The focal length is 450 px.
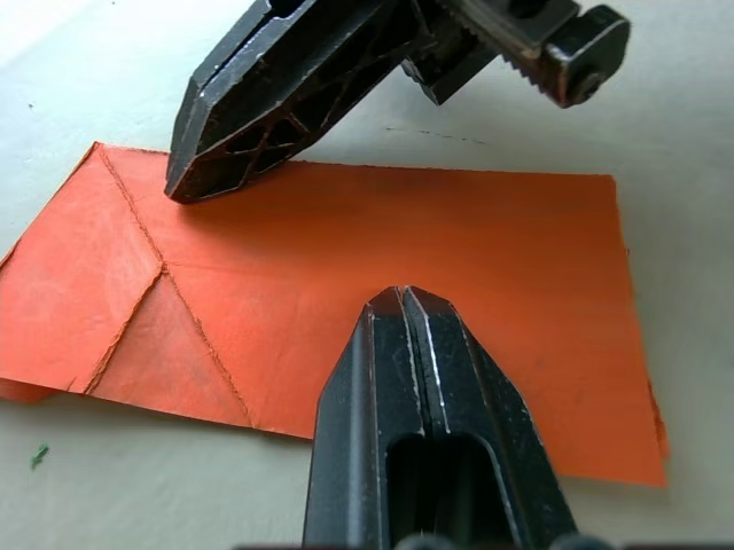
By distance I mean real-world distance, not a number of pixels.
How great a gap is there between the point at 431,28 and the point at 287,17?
0.106 feet

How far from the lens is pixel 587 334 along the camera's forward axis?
0.091m

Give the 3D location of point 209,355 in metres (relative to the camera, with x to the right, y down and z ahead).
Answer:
(-0.033, 0.017, 0.093)

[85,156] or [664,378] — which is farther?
[85,156]

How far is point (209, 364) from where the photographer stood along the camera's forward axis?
9.2cm

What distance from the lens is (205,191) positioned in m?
0.119

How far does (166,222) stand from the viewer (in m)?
0.114

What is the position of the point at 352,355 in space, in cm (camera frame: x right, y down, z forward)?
(-0.2, 1.3, 7.2)

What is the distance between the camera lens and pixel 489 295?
0.320 ft

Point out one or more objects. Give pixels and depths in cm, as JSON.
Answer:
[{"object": "paper", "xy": [379, 262], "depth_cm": 10.6}]

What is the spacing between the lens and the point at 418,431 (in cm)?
5.8

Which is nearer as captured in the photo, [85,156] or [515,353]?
[515,353]

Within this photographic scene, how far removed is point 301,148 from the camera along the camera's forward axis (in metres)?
0.116

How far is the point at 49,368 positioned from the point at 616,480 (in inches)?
4.39

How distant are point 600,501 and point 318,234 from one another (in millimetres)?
80

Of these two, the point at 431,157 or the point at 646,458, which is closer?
the point at 646,458

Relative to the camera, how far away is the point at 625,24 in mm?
76

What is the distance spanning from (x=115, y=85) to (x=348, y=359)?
153mm
